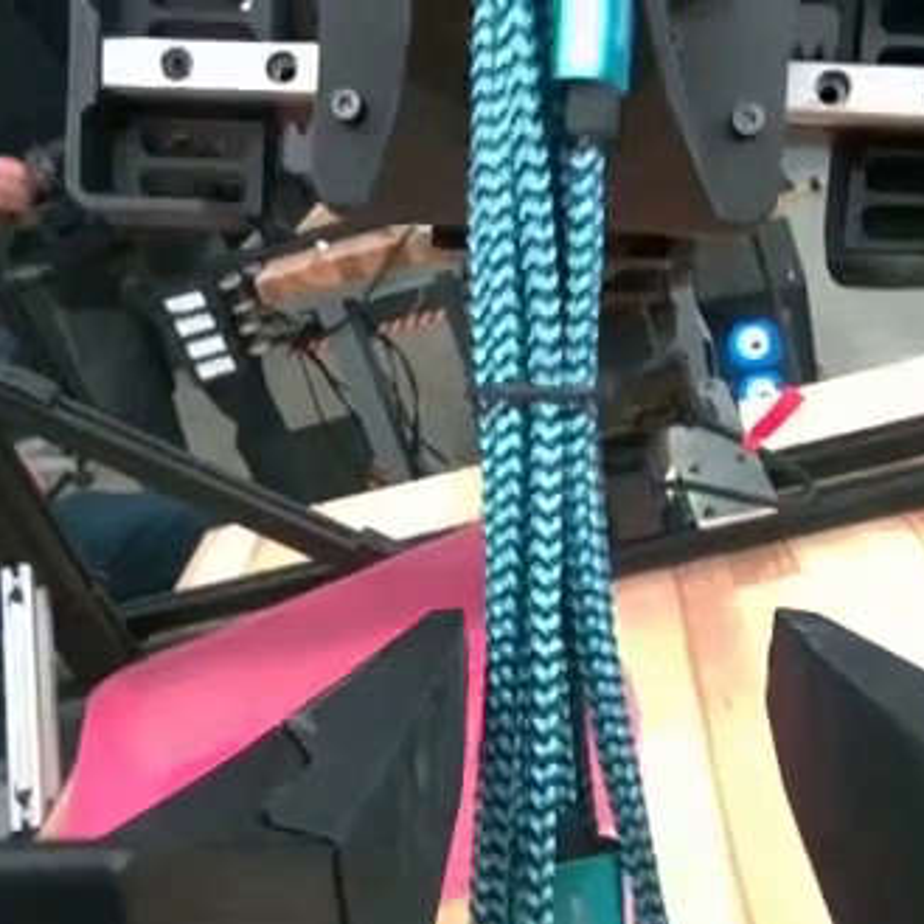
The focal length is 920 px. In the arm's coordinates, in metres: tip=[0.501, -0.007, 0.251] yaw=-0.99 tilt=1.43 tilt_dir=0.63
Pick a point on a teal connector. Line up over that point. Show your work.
Teal connector: pixel (588, 43)
Going straight down, the gripper lands at: (634, 655)
Error right in the image: about 0.013 m (measured parallel to the ground, though from here the point appears left of the landing spot)
Error up in the image: about 0.025 m
Image right, in the arm's axes = (cos(yaw), sin(yaw)) = (cos(-0.99), sin(-0.99)) = (0.549, -0.836)
Image up, in the arm's axes = (-sin(yaw), cos(yaw)) = (0.836, 0.549)
Move = error right * image right + error up * image up = 0.013 * (0.549, -0.836) + 0.025 * (0.836, 0.549) = (0.028, 0.003) m
Target = tip + move = (0.501, -0.007) + (0.028, 0.003) = (0.529, -0.004) m
Length of the move = sqrt(0.028^2 + 0.003^2) = 0.028 m
Lined up before the move (within 0.02 m)? 0.028 >= 0.02, so no
